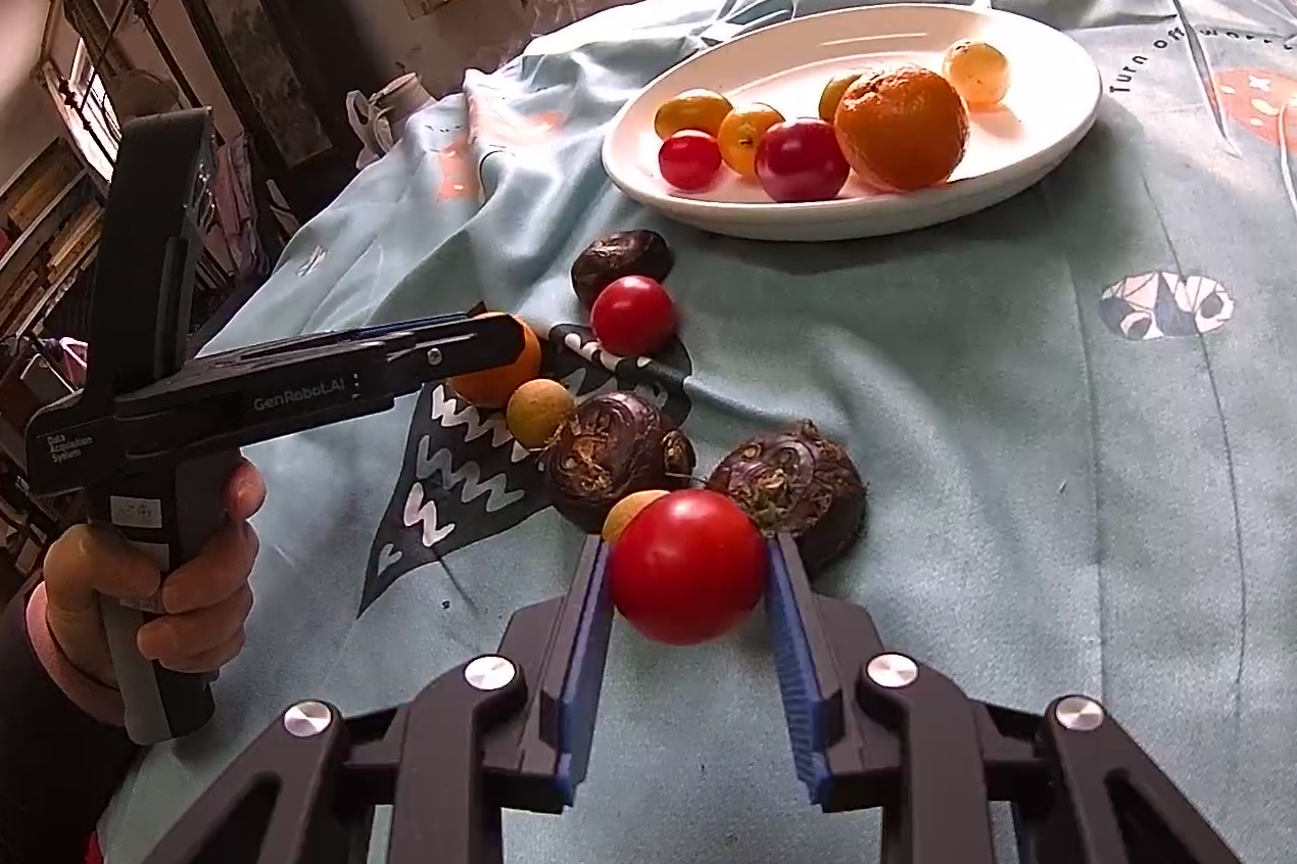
If a depth map placed the small red tomato at [687, 565] at the distance where the large orange at [903, 122] really is, would the mapped distance for the small red tomato at [687, 565] be too low or too high?
[1] too low
[2] too high
=> [2] too high
With the least rotation, the arm should get the large orange at [903, 122] off the edge of the image. Should the camera yaw right or left?
[1] left
[2] right
=> [1] left
